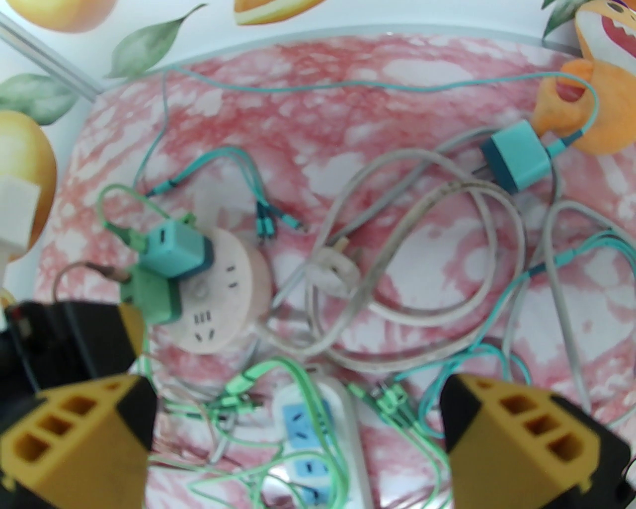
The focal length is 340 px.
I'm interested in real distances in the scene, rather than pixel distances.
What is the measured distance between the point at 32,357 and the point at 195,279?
150mm

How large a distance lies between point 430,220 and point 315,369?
0.14 metres

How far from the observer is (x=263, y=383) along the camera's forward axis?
0.790 feet

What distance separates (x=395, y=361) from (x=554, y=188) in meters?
0.18

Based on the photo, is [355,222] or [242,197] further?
[242,197]

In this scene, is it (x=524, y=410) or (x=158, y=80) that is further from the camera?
(x=158, y=80)

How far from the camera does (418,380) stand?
20.0cm

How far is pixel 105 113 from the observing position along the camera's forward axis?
0.46 metres

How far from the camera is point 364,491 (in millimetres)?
171

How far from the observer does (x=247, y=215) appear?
0.28 meters

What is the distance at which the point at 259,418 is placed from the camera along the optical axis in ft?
0.77

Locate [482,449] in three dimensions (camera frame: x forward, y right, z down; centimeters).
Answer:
(6.2, 4.8, 5.4)

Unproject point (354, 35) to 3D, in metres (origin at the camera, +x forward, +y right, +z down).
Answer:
(0.298, 0.060, -0.219)

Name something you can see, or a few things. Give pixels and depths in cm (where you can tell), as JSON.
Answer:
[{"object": "socket", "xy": [223, 308], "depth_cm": 23.1}, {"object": "white power strip", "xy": [318, 438], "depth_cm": 17.4}, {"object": "loose teal adapter", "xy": [519, 159], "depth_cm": 18.0}, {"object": "green plug", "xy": [151, 296], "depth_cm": 22.2}, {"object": "orange plush toy", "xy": [615, 106]}]

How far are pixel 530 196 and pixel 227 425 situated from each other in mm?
302

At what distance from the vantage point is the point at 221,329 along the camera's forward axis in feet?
0.75

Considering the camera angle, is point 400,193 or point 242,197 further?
point 242,197

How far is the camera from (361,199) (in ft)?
0.82
